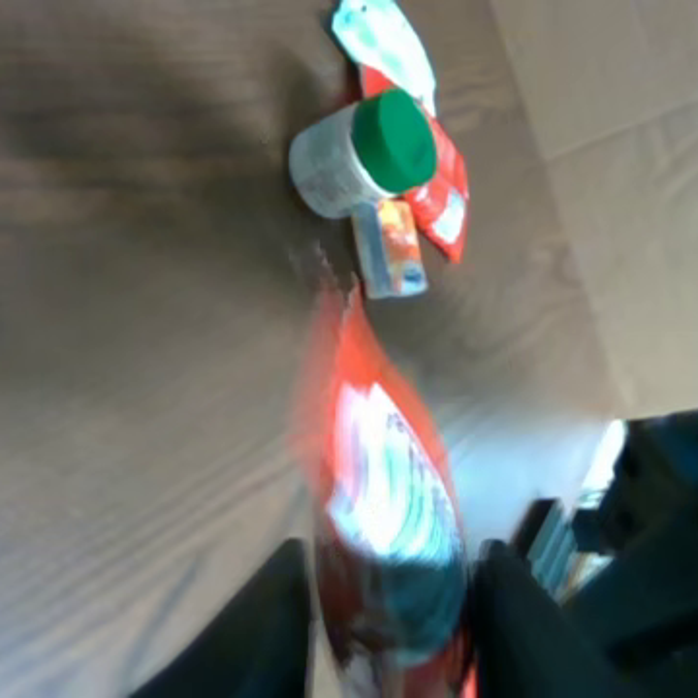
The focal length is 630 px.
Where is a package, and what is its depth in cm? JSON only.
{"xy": [384, 225], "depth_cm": 47.8}
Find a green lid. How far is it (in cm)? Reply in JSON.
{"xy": [392, 136], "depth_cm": 39.7}
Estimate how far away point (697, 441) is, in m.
0.158
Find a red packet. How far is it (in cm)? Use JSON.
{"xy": [435, 200], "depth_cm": 53.8}
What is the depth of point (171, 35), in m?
0.379
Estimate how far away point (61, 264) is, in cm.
29.7
